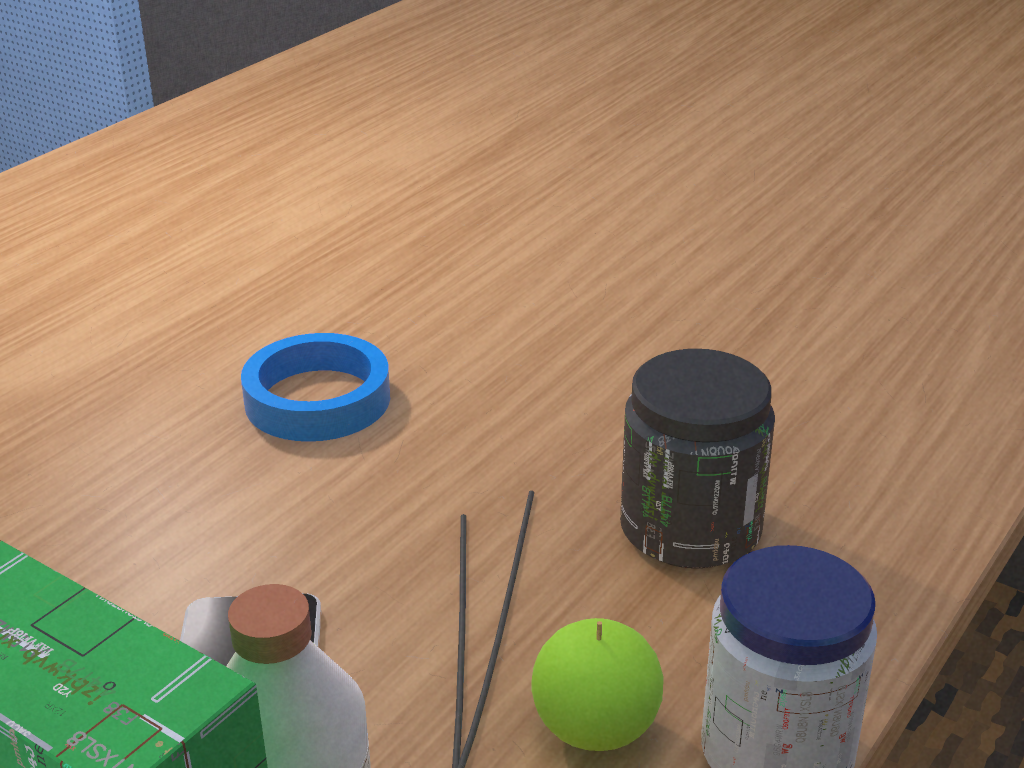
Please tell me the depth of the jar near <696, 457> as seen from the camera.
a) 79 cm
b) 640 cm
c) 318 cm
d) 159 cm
a)
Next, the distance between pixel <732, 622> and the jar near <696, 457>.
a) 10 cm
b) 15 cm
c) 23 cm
b)
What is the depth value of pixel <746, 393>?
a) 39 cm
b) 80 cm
b)
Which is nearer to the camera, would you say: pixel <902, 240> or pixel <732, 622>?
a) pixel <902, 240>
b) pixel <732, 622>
b)
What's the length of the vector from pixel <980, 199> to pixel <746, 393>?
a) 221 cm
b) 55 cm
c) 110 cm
b)
